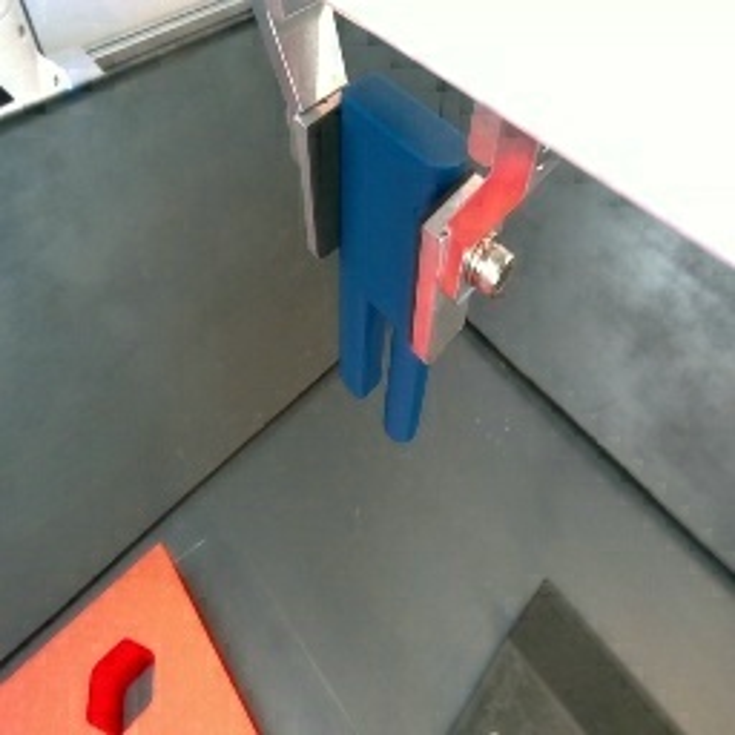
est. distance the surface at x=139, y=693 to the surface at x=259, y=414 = 16 cm.
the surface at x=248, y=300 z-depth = 35 cm.
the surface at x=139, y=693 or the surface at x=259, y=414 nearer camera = The surface at x=139, y=693.
